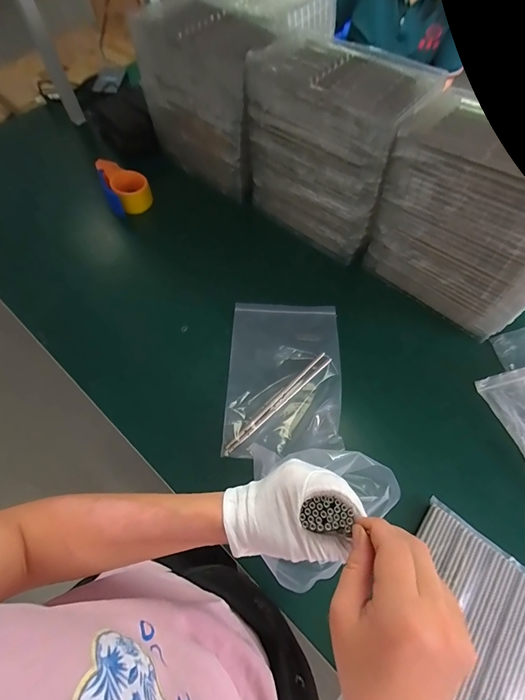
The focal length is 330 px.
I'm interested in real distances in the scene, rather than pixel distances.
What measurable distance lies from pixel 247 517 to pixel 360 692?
12.9 centimetres

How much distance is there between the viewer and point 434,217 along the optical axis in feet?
1.701

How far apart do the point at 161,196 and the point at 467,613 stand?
994 mm

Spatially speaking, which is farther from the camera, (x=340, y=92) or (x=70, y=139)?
(x=70, y=139)

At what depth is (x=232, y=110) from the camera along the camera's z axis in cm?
60.6

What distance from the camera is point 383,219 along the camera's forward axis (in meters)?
0.579

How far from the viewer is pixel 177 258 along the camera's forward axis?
3.220ft

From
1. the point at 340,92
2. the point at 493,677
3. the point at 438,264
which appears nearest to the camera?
the point at 493,677

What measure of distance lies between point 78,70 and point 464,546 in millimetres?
1738

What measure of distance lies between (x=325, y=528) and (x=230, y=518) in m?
0.081

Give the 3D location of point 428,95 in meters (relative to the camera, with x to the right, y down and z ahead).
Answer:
(0.237, -0.363, 0.477)

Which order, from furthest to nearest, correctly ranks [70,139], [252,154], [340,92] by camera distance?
1. [70,139]
2. [252,154]
3. [340,92]

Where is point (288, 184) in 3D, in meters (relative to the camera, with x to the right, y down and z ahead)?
(0.050, -0.321, 0.647)

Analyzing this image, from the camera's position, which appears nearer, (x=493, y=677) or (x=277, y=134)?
(x=493, y=677)

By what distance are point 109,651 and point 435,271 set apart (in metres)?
0.626

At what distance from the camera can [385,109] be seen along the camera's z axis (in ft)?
1.589

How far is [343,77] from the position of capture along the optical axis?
0.513 m

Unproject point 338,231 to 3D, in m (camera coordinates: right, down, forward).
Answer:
(0.149, -0.231, 0.651)

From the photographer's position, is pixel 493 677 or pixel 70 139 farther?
pixel 70 139

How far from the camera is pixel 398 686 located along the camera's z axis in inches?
7.13

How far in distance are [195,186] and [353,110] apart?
478mm

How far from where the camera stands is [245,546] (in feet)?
0.931

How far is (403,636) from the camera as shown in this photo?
0.180 m
